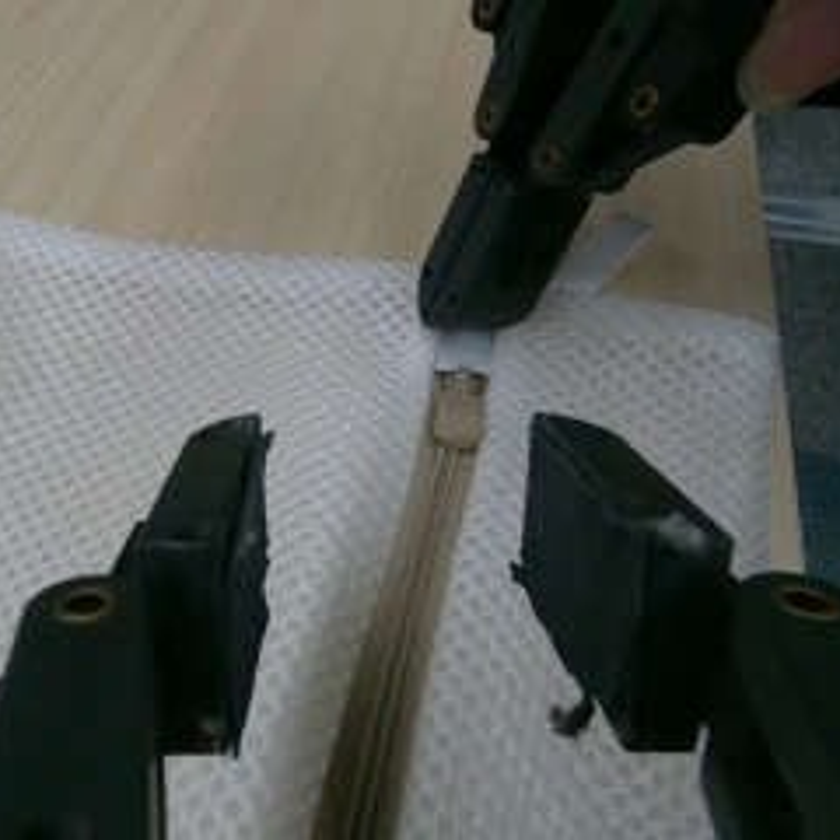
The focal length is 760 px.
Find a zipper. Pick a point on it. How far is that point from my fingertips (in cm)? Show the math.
Where the fingertips would meet: at (400, 470), depth ~ 11.4 cm
Zipper: at (365, 771), depth ~ 13.6 cm
Ahead = object depth - fingertip depth = 13.6 - 11.4 = 2.2 cm
Right of the fingertips ~ -0.4 cm
Down from the fingertips ~ 5.6 cm
Total distance = sqrt(ahead**2 + right**2 + down**2) = sqrt(2.2**2 + (-0.4)**2 + 5.6**2) = 6.0 cm
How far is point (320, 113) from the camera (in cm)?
25.1
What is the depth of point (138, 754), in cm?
5.3
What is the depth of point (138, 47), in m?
0.276
